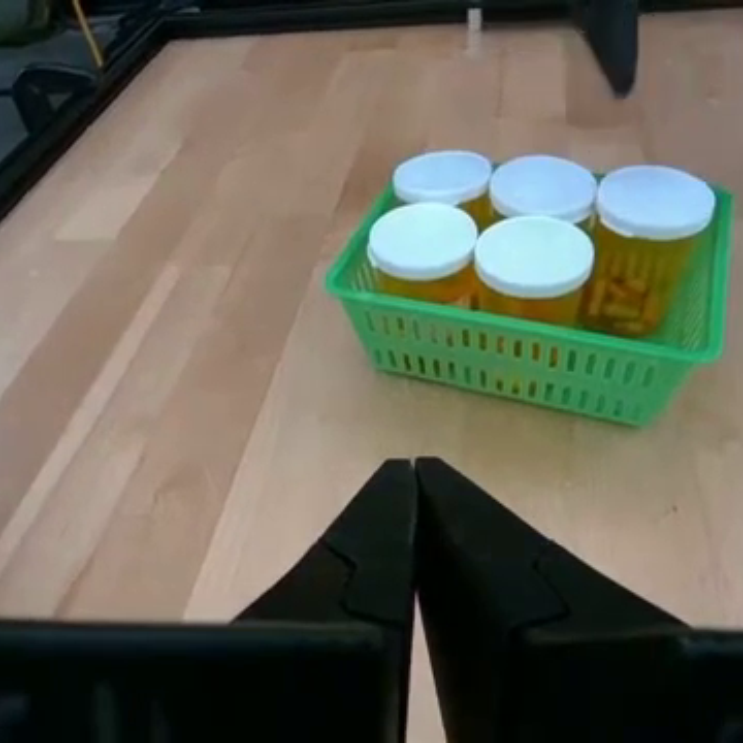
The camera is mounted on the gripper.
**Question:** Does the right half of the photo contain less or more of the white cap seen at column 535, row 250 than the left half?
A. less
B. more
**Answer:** B

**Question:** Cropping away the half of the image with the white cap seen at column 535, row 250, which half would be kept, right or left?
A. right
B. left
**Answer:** B

